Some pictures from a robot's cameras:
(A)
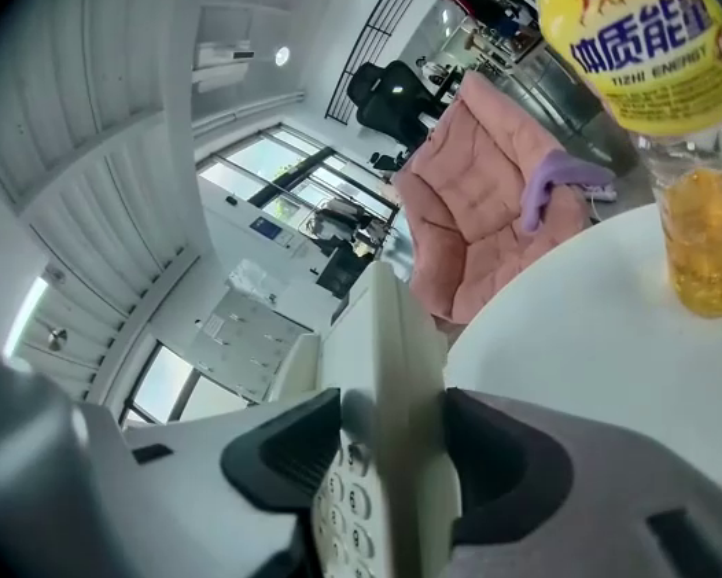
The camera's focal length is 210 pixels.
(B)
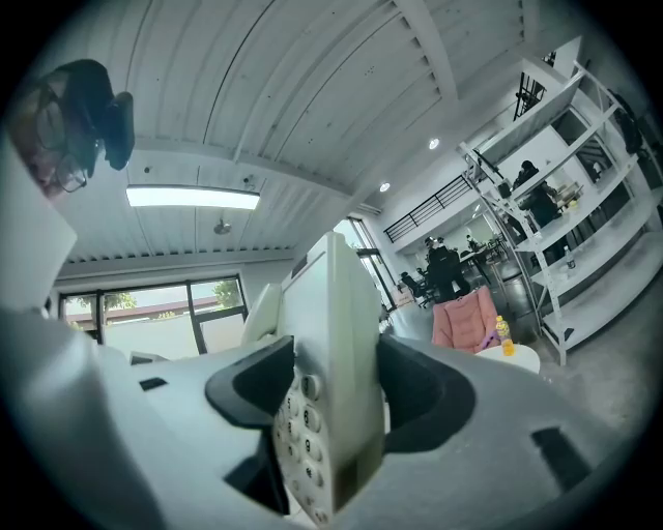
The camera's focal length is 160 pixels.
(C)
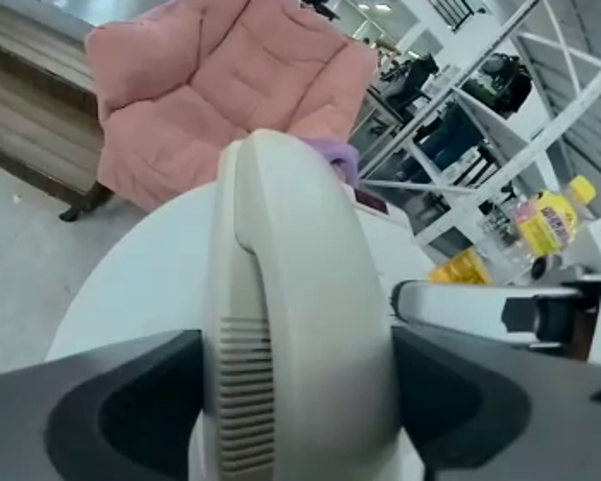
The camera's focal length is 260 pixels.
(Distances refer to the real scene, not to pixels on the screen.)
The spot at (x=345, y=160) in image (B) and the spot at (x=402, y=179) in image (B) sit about 6.42 m from each other.
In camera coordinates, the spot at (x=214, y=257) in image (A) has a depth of 2.70 m.
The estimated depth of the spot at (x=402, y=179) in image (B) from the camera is 6.76 m.
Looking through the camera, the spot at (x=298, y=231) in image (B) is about 2.98 m away.
